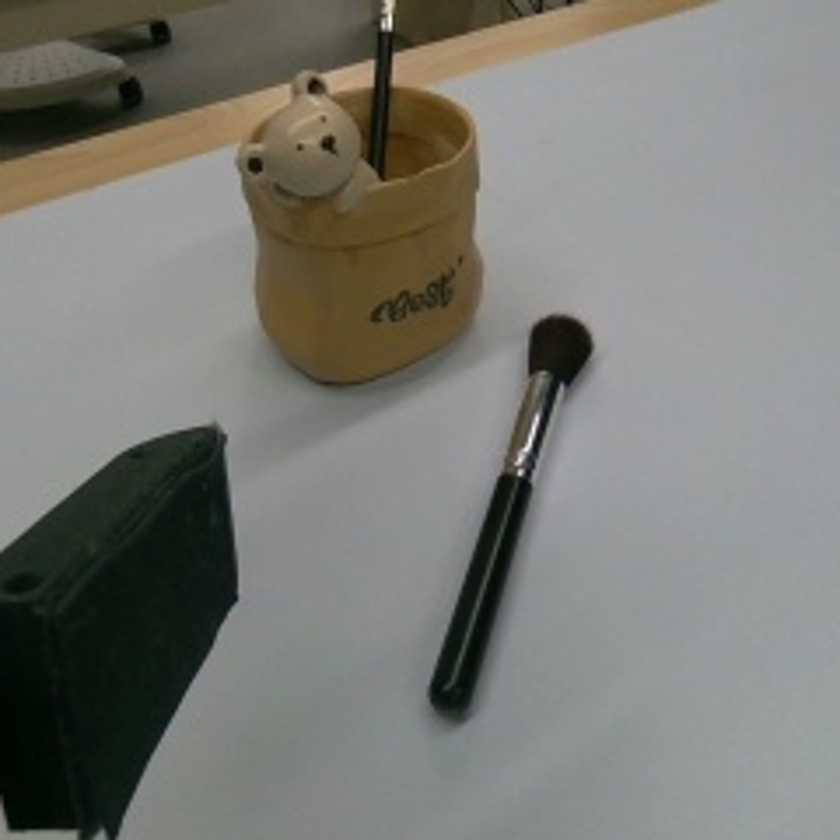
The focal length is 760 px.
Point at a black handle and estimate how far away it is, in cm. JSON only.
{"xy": [456, 673], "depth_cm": 19.6}
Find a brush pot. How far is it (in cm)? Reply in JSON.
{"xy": [369, 278], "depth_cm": 24.6}
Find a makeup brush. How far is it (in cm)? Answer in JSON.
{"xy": [558, 334], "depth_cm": 27.4}
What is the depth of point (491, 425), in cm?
26.6
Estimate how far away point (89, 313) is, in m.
0.31
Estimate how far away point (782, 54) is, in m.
0.47
